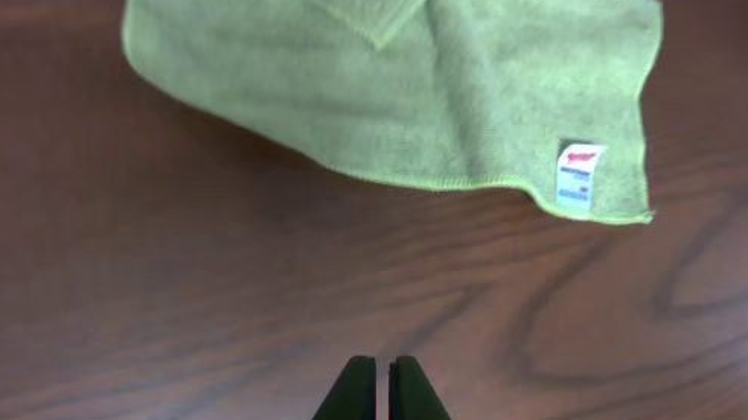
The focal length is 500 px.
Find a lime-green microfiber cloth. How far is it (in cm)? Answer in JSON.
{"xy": [433, 54], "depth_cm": 26.7}
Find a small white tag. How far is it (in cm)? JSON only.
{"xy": [579, 157], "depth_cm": 27.4}
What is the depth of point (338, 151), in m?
0.24
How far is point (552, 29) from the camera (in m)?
0.29
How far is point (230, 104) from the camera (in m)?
0.23
